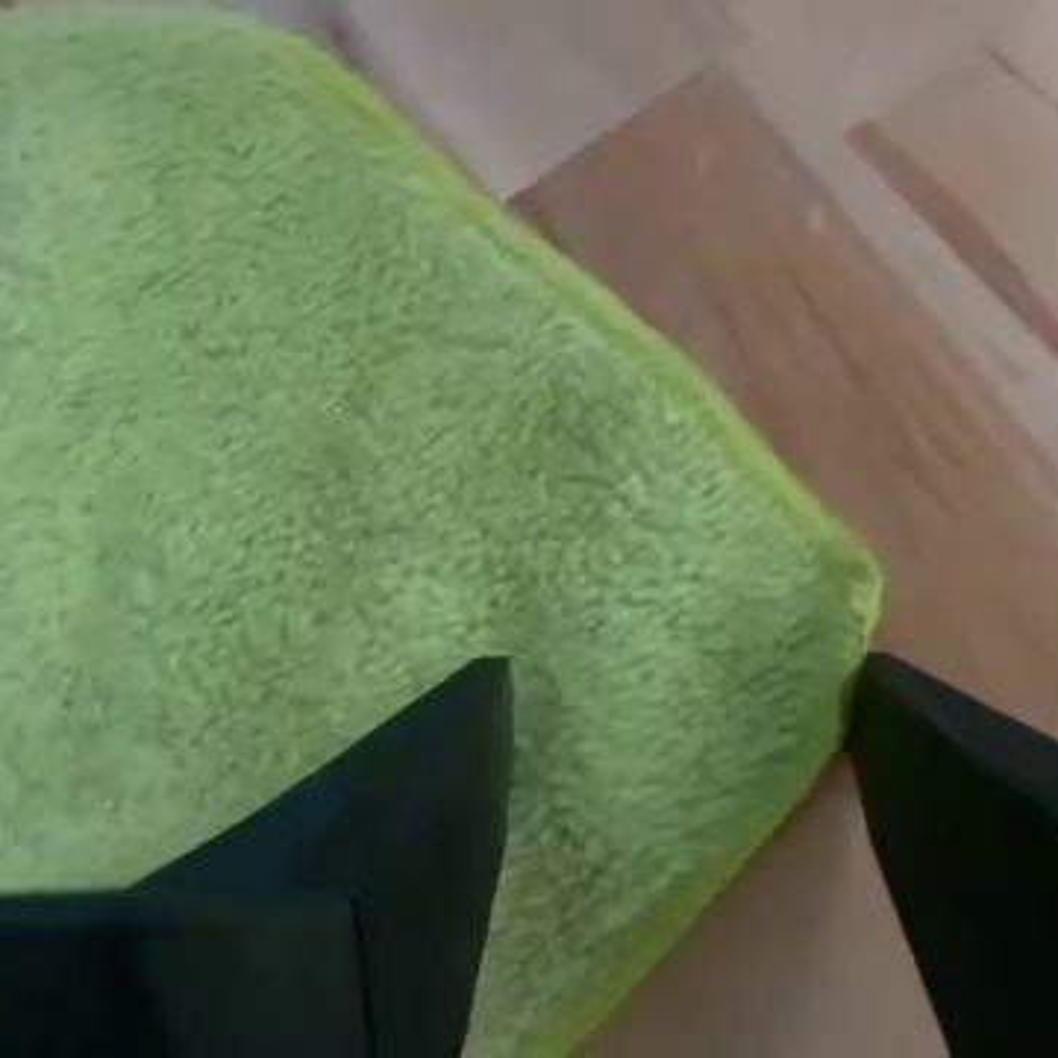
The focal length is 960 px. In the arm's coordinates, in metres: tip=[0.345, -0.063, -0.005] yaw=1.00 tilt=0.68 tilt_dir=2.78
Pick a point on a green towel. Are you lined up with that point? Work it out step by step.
Green towel: at (163, 436)
Where the gripper would land if it went straight down: (695, 697)
Error right in the picture ≈ -0.071 m
Error up in the picture ≈ 0.036 m
Picture right, in the arm's axes = (cos(yaw), sin(yaw)) = (cos(1.00), sin(1.00)) = (0.540, 0.841)
Picture up, in the arm's axes = (-sin(yaw), cos(yaw)) = (-0.841, 0.540)
Move = error right × picture right + error up × picture up = -0.071 × (0.540, 0.841) + 0.036 × (-0.841, 0.540) = (-0.069, -0.040) m
New position = tip + move = (0.345, -0.063) + (-0.069, -0.040) = (0.276, -0.103) m
Length of the move = √((-0.069)² + (-0.040)²) = 0.080 m
Lined up (within 0.02 m)? 0.080 ≥ 0.02, so no
